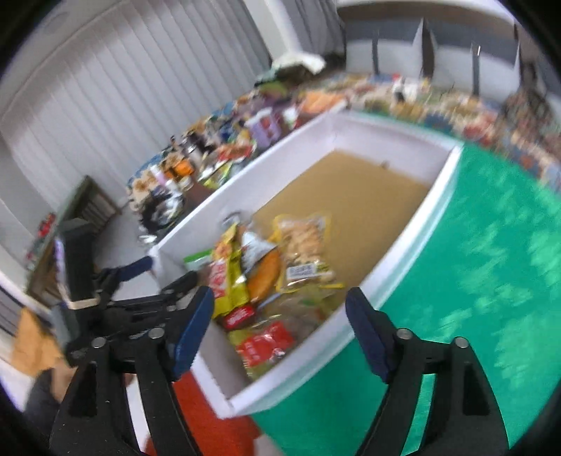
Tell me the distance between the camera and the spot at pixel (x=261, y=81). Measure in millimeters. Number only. 1341
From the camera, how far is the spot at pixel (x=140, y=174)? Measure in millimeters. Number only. 1107
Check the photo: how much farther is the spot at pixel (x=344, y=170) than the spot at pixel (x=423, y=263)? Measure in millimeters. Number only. 185
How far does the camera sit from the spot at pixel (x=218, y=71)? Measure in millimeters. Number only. 2116
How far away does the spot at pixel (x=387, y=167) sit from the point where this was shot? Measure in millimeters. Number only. 405
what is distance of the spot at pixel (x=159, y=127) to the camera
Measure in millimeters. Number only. 2168
